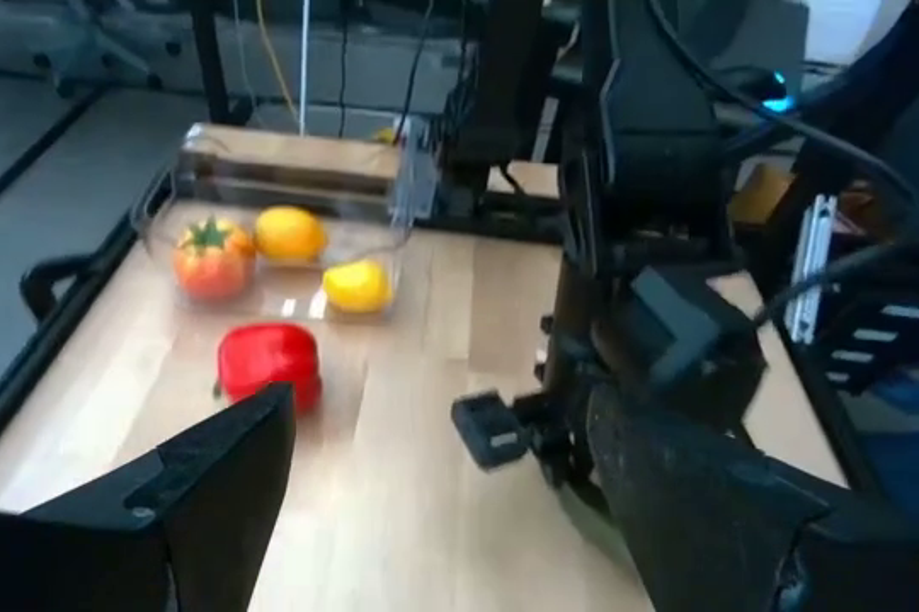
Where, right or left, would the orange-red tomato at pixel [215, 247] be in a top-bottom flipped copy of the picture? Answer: Left
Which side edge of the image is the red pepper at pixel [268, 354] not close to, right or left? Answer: Right
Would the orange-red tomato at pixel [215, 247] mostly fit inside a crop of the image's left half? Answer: Yes
